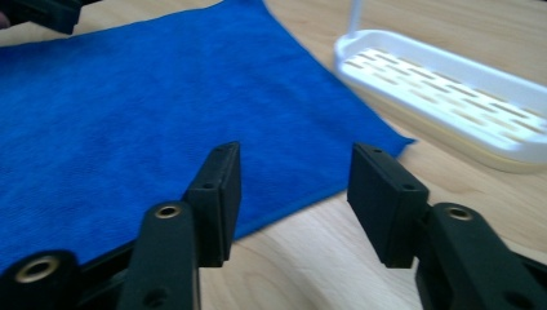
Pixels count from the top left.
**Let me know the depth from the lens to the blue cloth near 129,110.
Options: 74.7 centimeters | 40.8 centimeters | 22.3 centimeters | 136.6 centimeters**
22.3 centimeters

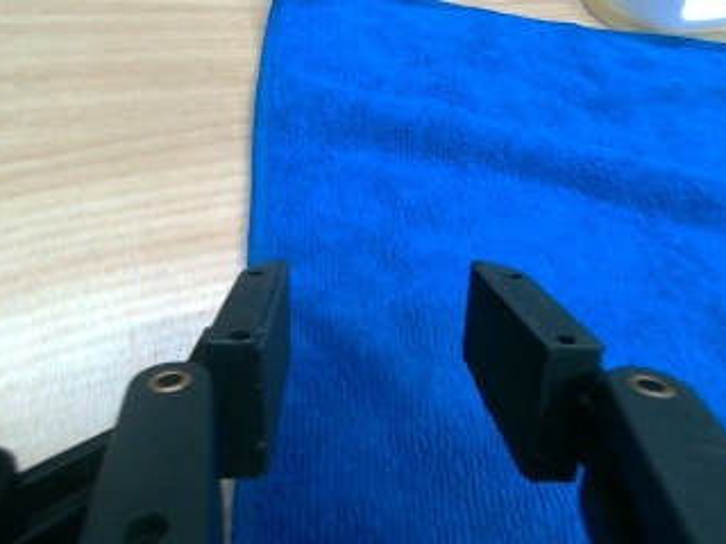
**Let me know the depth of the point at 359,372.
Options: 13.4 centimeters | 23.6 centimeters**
13.4 centimeters

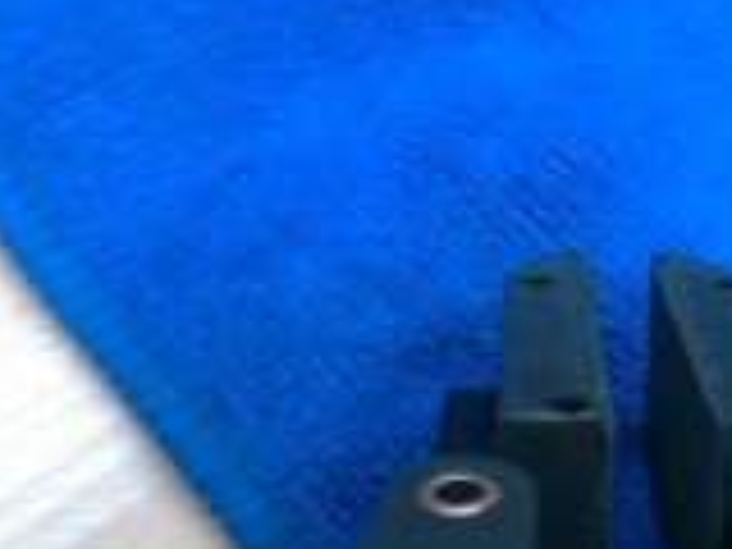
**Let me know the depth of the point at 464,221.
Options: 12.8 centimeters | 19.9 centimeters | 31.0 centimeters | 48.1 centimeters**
12.8 centimeters

